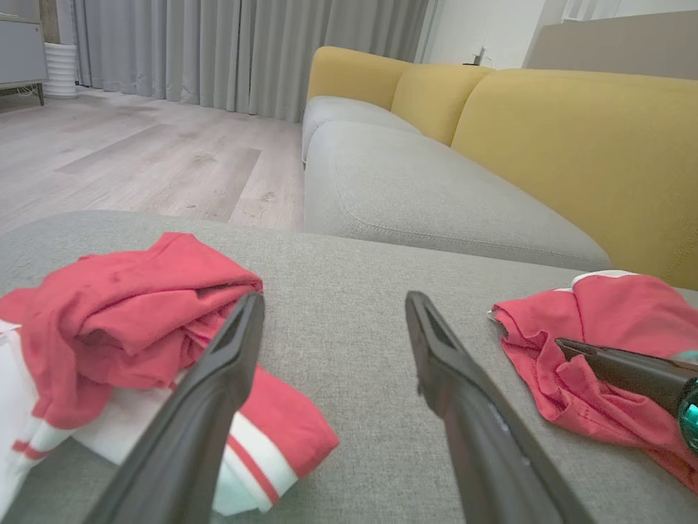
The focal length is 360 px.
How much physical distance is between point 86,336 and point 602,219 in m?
0.93

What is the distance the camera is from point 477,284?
0.36 meters

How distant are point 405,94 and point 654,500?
2.47 metres

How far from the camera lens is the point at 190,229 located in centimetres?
36.6

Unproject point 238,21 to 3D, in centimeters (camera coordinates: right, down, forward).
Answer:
(-94.1, -204.4, 301.5)

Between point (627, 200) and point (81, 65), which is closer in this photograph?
point (627, 200)

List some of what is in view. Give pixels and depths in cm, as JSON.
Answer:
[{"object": "yellow sofa", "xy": [596, 146], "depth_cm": 83.1}]

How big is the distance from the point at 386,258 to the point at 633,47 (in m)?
1.34

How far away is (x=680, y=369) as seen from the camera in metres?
0.20

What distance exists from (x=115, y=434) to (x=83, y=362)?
0.04 m

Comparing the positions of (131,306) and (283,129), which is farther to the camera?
(283,129)

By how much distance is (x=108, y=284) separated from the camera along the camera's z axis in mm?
153

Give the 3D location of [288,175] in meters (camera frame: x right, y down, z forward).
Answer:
(-0.320, -0.456, 1.879)

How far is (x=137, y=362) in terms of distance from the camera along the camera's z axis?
5.62 inches

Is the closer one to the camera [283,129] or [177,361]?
[177,361]

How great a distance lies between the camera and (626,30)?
117.9 cm

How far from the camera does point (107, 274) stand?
0.555ft

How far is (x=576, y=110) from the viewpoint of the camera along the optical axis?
3.009 ft
